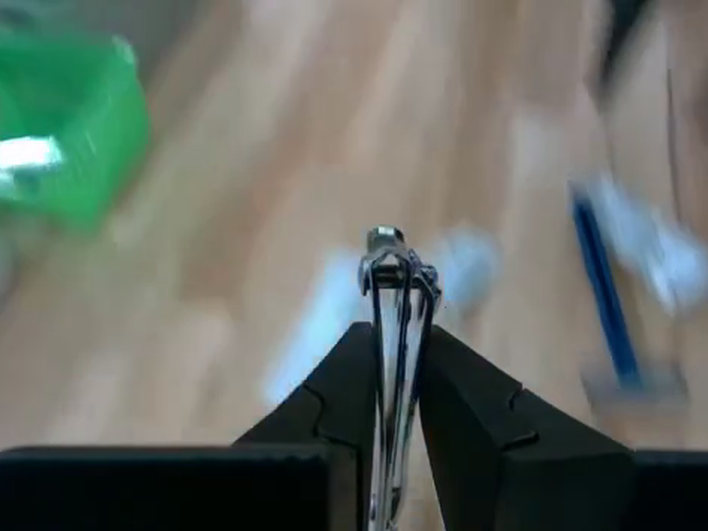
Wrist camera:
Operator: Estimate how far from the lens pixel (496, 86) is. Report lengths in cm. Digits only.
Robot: 33
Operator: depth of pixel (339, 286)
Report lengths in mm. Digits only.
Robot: 268
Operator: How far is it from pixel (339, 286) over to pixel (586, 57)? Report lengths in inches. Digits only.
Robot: 10
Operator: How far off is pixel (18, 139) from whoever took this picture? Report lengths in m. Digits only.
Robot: 0.36
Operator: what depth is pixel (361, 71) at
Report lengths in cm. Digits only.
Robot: 36
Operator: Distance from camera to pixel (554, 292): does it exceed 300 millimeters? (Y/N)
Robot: N.
